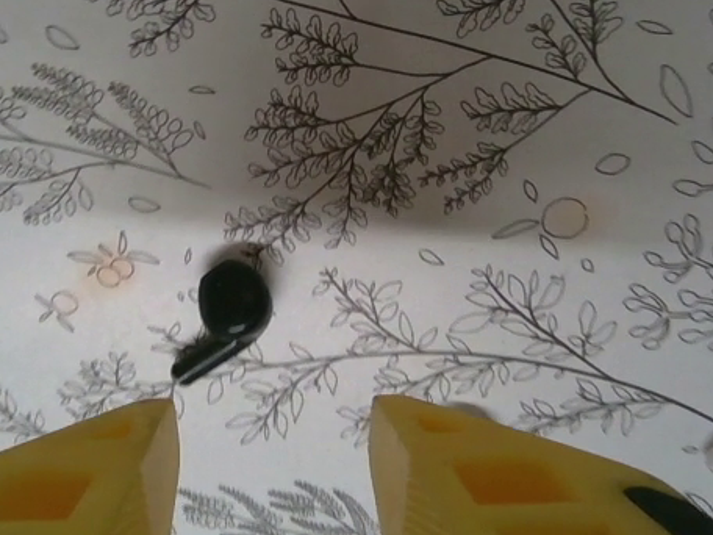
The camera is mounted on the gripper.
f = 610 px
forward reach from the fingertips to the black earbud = 4cm
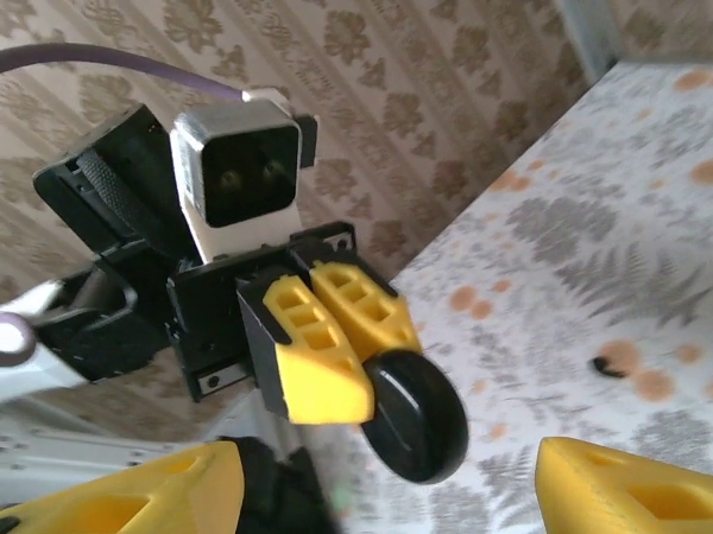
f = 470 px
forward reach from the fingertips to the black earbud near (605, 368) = 28cm
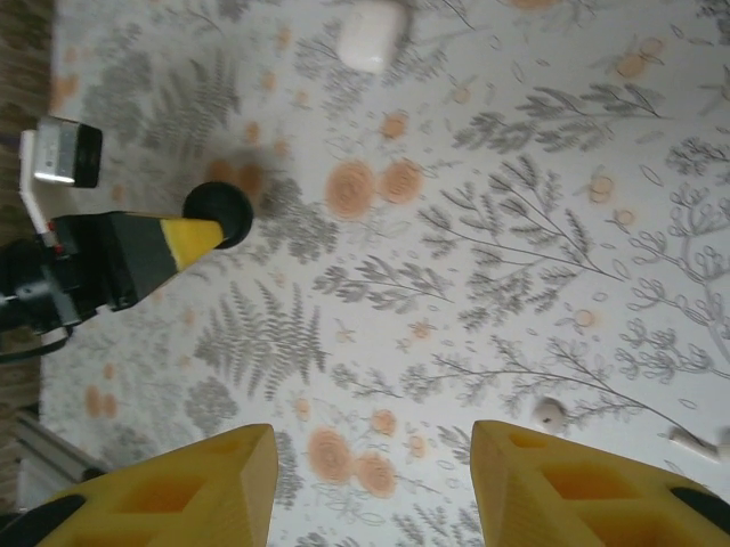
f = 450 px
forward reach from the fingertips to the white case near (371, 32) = 25cm
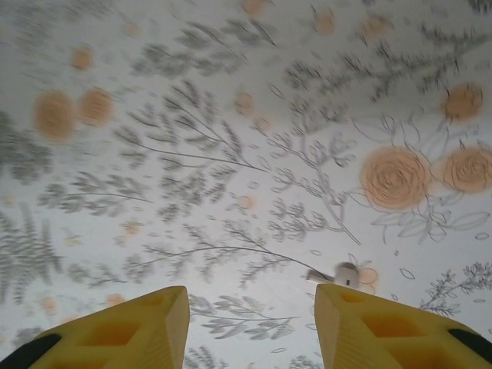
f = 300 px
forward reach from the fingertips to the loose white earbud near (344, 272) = 9cm
